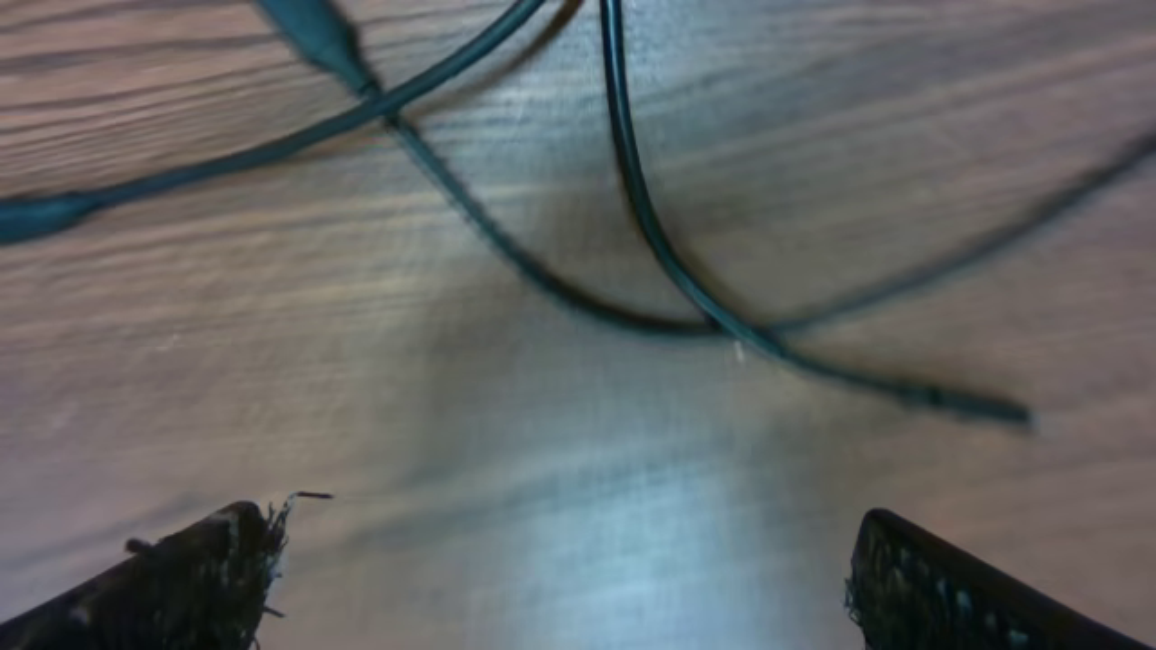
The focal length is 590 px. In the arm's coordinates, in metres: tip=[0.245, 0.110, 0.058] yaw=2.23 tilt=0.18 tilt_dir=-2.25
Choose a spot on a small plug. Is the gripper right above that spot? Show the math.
Small plug: pixel (33, 217)
Where the gripper would land: (584, 390)
Gap right in the image ≈ -0.147 m
Gap up in the image ≈ 0.046 m
Image right, in the arm's axes = (cos(yaw), sin(yaw)) = (cos(2.23), sin(2.23)) = (-0.612, 0.790)
Image up, in the arm's axes = (-sin(yaw), cos(yaw)) = (-0.790, -0.612)
Move = gap right * image right + gap up * image up = -0.147 * (-0.612, 0.790) + 0.046 * (-0.790, -0.612) = (0.054, -0.144) m
New position = tip + move = (0.245, 0.110) + (0.054, -0.144) = (0.299, -0.034) m
Length of the move = sqrt(0.054^2 + (-0.144)^2) = 0.154 m
Lined up (within 0.02 m)? 0.154 >= 0.02, so no
